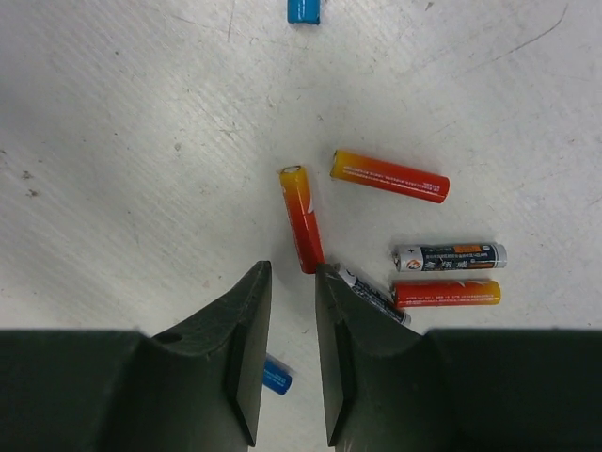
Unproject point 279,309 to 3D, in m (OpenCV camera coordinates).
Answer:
(-0.009, 0.039, 0.170)

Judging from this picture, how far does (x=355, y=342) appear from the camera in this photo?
0.070 m

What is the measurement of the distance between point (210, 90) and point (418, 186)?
0.269 feet

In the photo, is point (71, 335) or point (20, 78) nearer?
point (71, 335)

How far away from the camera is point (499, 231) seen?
0.492 ft

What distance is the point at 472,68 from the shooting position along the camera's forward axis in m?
0.125

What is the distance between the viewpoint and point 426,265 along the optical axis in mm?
147

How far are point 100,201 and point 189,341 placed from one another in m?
0.105

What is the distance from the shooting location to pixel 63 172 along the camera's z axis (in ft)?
0.480

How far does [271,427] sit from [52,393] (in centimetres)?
20.0

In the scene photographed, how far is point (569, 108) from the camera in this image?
0.129m

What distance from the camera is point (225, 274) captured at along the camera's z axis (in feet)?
0.536

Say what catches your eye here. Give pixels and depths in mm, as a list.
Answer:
- batteries (390, 175): 133 mm

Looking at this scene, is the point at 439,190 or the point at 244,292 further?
the point at 439,190

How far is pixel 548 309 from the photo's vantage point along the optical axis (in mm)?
165

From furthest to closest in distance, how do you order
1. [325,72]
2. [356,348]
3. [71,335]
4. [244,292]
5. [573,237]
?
1. [573,237]
2. [325,72]
3. [244,292]
4. [356,348]
5. [71,335]

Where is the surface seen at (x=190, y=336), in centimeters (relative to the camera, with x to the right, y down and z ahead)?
(-2.2, 2.3, 7.5)
